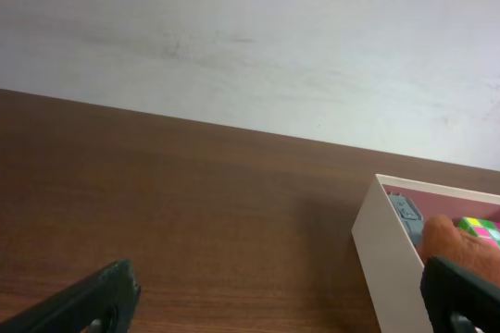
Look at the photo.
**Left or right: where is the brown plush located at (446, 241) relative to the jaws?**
Right

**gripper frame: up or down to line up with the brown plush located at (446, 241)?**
Down

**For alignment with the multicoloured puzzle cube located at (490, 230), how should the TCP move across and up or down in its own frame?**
Right: 25.5 centimeters, then down: 15.9 centimeters

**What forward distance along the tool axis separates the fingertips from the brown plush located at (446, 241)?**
11.9 centimeters

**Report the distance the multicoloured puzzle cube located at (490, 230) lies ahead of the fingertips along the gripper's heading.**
22.4 centimeters

